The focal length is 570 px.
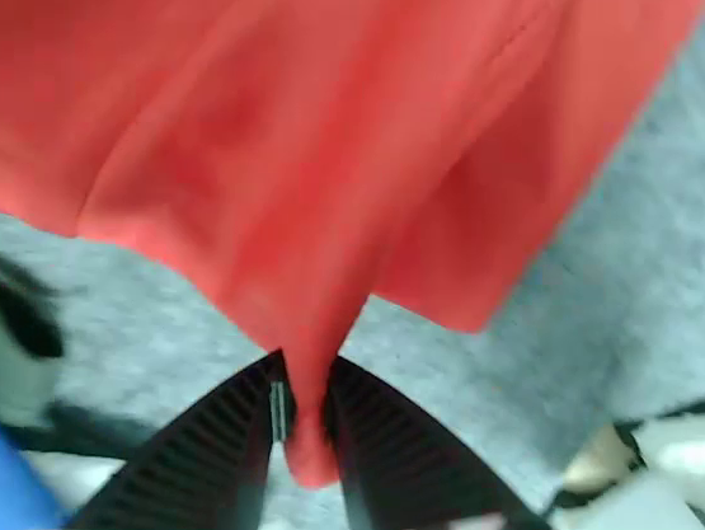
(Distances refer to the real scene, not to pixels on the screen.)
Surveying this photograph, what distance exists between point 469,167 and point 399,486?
0.089 m

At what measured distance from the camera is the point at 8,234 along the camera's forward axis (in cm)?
15.8

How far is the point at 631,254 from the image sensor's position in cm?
19.2

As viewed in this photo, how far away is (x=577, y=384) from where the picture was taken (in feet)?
0.710

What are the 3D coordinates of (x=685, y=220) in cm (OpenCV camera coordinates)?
(10.8, -1.4, 18.9)

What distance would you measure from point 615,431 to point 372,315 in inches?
4.61

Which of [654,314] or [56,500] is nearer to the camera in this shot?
[56,500]

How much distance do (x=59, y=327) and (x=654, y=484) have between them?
0.724ft

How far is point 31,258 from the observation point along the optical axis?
162mm

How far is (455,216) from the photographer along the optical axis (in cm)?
15.8

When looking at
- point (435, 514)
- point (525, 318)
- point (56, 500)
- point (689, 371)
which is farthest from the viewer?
point (689, 371)

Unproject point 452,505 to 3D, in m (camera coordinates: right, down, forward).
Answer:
(0.015, 0.035, 0.085)

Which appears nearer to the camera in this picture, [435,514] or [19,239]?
[435,514]

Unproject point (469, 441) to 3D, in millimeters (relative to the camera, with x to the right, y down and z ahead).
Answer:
(45, 68, 221)

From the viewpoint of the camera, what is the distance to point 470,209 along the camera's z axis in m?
0.157

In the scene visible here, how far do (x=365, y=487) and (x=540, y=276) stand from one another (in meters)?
0.121

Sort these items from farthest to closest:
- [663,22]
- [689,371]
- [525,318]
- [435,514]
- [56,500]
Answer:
[689,371] → [525,318] → [56,500] → [663,22] → [435,514]

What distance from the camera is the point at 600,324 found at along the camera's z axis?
20.5 cm

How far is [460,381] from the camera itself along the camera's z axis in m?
0.208

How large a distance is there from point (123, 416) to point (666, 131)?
0.194m

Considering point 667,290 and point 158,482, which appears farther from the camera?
point 667,290

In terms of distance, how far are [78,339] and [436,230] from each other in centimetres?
11.4

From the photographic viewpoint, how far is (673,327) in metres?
0.210
